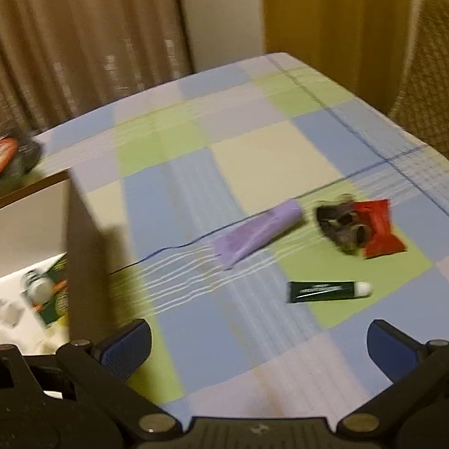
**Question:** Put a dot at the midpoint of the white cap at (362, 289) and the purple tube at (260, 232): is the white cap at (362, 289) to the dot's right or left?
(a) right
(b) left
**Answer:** (a)

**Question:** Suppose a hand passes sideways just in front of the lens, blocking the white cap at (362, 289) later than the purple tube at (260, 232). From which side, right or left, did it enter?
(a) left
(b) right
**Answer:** (a)

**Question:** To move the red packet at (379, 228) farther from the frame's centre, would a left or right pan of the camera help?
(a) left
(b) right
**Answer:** (a)

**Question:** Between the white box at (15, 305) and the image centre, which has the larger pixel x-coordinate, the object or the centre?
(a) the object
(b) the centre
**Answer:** (b)

